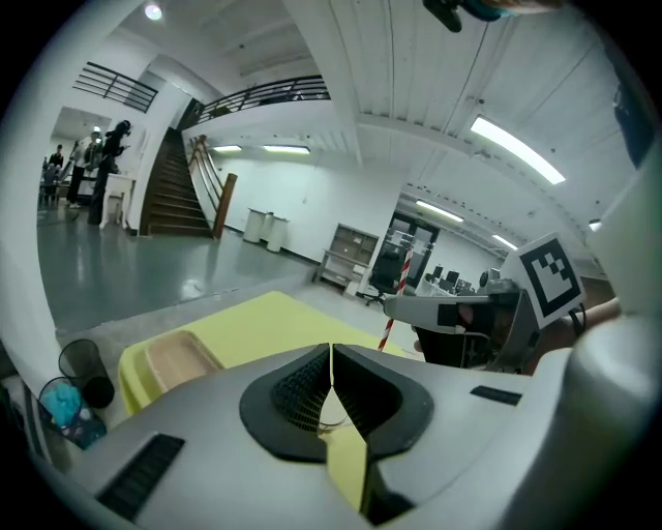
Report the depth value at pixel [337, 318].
The depth is 220.0 centimetres.
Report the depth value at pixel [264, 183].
The depth is 372.8 centimetres.
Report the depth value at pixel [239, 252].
The depth is 249.6 centimetres.
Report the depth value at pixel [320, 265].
The depth is 329.8 centimetres.
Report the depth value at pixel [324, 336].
The depth is 54.5 centimetres.
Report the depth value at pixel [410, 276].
The depth is 539.7 centimetres.
